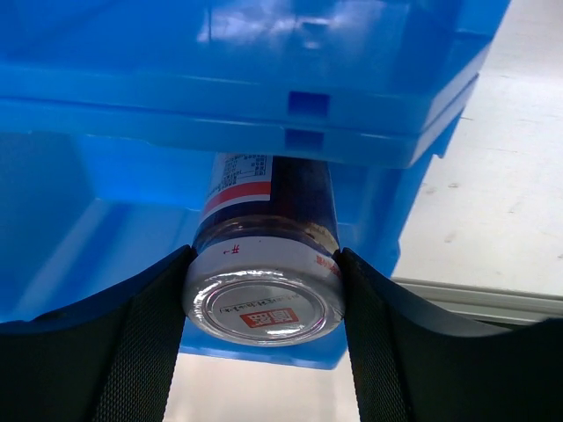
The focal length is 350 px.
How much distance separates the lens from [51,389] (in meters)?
0.060

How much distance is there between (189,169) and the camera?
24.3cm

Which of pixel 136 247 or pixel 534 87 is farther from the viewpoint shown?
pixel 136 247

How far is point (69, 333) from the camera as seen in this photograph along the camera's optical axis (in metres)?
0.061

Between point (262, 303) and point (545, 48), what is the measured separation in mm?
190

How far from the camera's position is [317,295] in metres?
0.117

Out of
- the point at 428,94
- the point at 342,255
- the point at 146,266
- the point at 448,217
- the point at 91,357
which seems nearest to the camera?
the point at 91,357

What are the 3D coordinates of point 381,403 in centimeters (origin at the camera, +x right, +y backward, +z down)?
(2.6, -8.8, 4.8)

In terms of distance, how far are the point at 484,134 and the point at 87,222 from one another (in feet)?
0.900

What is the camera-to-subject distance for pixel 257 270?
0.111 m

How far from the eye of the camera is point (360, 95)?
0.088 metres

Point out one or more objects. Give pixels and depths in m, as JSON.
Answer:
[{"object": "silver jar", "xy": [264, 303], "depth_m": 0.121}]

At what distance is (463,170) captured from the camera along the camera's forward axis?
0.227 metres

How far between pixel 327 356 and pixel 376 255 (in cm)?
6.7

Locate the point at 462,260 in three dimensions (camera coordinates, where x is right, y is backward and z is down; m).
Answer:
(0.151, -0.286, 0.037)

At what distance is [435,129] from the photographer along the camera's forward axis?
0.105 m

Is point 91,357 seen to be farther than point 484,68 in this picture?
No

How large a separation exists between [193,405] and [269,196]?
23.40 inches
